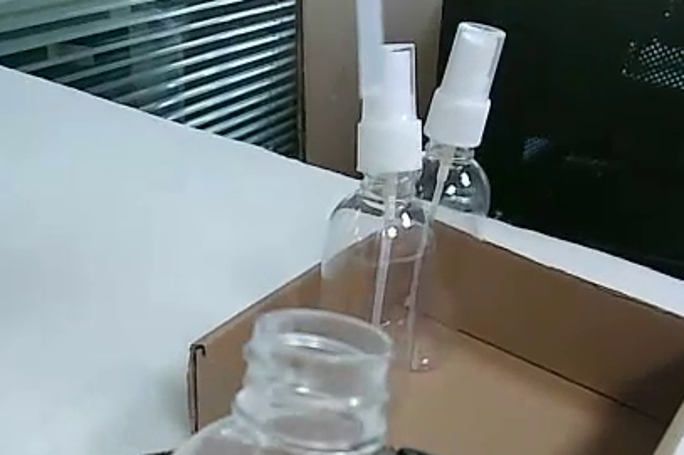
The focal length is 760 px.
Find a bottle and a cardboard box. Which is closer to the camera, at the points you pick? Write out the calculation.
Bottle: pixel (456, 187), depth ≈ 32.4 cm
Cardboard box: pixel (563, 388), depth ≈ 35.9 cm
Compare the depths: 32.4 < 35.9
Answer: bottle
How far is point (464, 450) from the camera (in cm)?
32.2
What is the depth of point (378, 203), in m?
0.281
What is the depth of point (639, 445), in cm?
33.1
